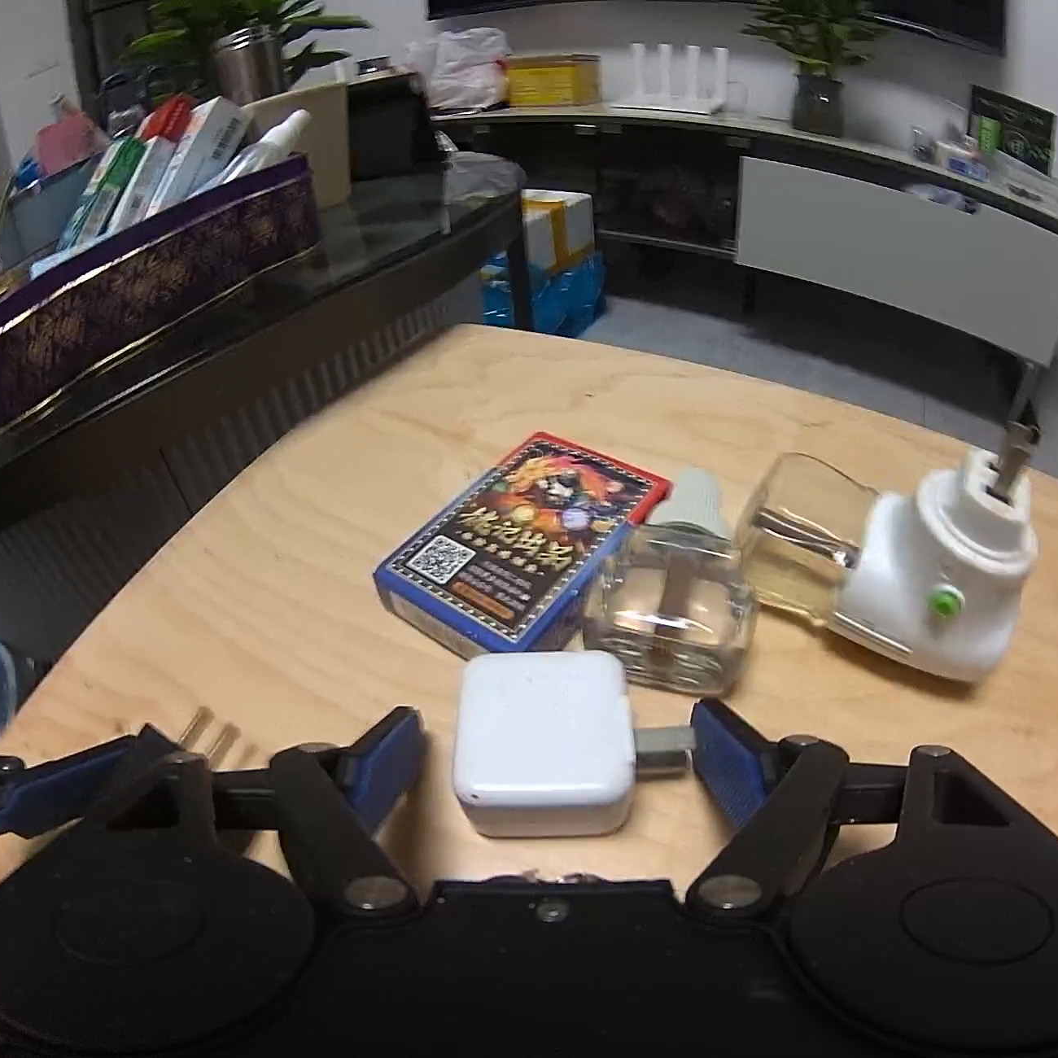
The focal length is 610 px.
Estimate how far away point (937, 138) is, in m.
0.76
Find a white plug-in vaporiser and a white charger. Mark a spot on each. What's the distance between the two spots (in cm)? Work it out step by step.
White plug-in vaporiser: at (940, 587), depth ≈ 13.8 cm
White charger: at (541, 741), depth ≈ 13.2 cm
Difference in the image plane ≈ 11.1 cm
Depth difference = 13.8 - 13.2 = 0.6 cm
Total distance = √(difference in the image plane² + depth difference²) = √(11.1² + 0.6²) = 11.1 cm
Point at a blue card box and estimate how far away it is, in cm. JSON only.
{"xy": [517, 546], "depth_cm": 18.6}
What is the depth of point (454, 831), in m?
0.14
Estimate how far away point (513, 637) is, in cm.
16.4
